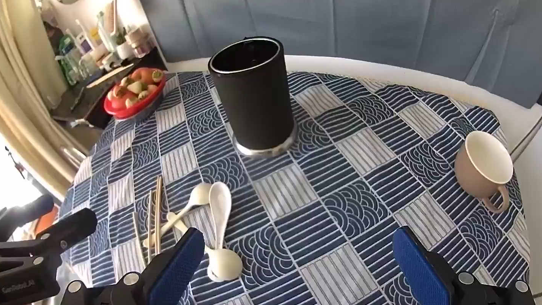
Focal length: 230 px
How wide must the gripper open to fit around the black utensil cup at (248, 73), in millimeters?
96 millimeters
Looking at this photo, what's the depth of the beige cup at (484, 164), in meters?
0.280 meters
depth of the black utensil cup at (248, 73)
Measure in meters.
0.262 meters
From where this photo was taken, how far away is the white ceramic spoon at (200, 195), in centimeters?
33.4 centimeters
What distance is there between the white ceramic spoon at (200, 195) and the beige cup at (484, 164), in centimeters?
45.1 centimeters
